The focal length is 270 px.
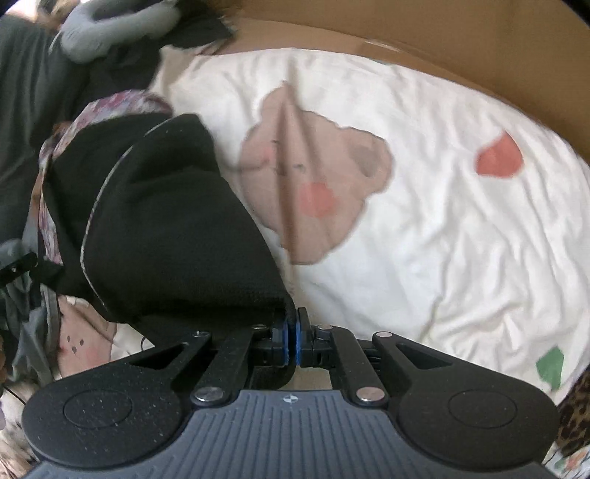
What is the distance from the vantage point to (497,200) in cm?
24.0

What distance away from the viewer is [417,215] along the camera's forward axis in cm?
26.1

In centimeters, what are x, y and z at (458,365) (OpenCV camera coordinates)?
(4.8, 3.5, 6.6)

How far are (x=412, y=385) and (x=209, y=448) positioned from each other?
1.97 inches

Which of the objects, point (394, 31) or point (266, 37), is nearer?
point (394, 31)

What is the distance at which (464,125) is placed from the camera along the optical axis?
26.9 centimetres

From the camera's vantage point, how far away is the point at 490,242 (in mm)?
234

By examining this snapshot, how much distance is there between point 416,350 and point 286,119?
0.31 metres

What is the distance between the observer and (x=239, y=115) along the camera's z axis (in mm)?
344

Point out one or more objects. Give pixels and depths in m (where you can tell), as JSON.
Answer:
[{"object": "black garment", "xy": [166, 235]}, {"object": "bedsheet", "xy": [442, 228], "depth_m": 0.252}]

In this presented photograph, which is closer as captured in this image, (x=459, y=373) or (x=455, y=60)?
(x=459, y=373)

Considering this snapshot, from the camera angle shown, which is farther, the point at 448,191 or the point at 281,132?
the point at 281,132

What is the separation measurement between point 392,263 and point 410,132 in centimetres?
15.7

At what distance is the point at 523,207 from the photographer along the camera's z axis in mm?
228

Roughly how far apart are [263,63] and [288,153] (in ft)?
0.64

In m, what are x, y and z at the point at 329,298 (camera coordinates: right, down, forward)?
(0.033, 0.050, 0.263)

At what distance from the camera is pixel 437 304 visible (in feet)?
0.78

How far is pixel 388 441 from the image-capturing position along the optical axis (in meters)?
0.04
